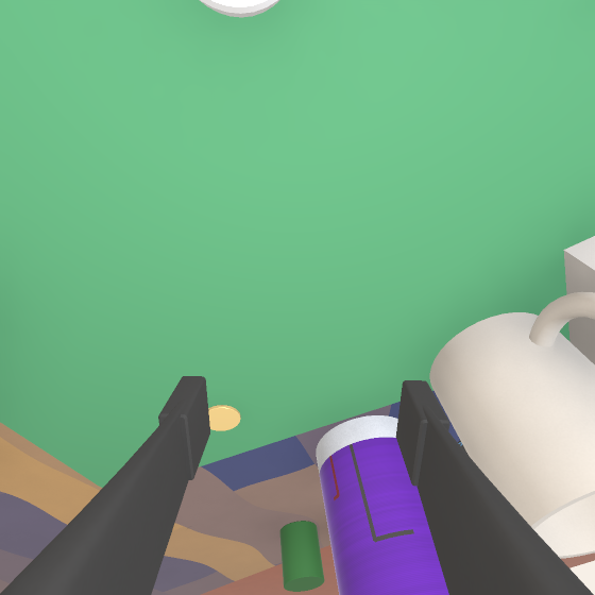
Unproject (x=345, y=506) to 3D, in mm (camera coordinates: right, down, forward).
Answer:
(25, 109, 187)

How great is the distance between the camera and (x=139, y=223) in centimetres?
13.3

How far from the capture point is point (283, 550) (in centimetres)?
28.2

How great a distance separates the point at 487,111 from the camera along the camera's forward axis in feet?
0.406

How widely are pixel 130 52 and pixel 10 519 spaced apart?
296mm

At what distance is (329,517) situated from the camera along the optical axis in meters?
0.196

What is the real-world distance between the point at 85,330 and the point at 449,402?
17.5 centimetres

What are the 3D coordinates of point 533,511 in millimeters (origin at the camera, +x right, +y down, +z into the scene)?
(84, 77, 128)

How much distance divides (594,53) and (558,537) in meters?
0.191

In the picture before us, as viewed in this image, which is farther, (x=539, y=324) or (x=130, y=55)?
(x=539, y=324)

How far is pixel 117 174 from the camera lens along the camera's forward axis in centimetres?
12.2

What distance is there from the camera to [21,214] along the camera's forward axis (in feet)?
0.413

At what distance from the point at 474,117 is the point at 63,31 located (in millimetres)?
129

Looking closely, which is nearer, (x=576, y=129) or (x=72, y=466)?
(x=576, y=129)

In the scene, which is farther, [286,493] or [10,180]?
[286,493]

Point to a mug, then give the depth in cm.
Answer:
(528, 415), 14.2 cm

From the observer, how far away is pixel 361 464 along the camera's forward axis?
0.197 m

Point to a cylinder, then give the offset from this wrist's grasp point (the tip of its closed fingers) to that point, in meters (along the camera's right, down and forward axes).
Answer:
(301, 557), offset (0.001, 0.165, 0.169)

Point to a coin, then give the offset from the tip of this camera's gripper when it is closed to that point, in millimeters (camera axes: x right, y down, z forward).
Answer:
(223,418), offset (-43, 36, 98)

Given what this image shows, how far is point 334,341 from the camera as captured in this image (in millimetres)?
179
